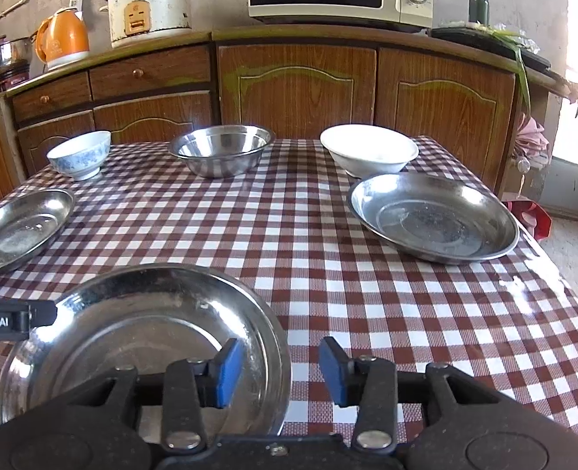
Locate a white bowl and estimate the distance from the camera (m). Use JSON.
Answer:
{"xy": [369, 150], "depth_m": 0.532}

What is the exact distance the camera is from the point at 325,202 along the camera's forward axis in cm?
42.2

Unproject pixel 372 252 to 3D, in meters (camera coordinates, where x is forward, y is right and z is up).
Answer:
(0.327, 0.086, -0.017)

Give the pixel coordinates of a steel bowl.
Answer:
(222, 150)

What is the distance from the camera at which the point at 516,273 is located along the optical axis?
28.8 centimetres

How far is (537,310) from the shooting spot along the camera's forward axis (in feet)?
0.793

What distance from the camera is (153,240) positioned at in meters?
0.348

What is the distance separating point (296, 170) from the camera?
0.503 meters

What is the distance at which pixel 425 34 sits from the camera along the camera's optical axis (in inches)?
34.08

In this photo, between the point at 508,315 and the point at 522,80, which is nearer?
the point at 508,315

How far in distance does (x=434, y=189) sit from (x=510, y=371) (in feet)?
0.943

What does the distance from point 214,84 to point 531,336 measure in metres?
0.811

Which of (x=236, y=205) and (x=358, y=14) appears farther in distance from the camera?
(x=358, y=14)

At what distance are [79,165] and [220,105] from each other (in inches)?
15.73

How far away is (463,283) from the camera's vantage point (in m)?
0.281

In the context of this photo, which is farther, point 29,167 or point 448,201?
point 29,167

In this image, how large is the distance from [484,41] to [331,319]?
0.816 m

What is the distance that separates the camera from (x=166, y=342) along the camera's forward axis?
22.5cm

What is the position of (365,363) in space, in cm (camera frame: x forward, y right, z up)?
(8.8, 2.3, -3.7)
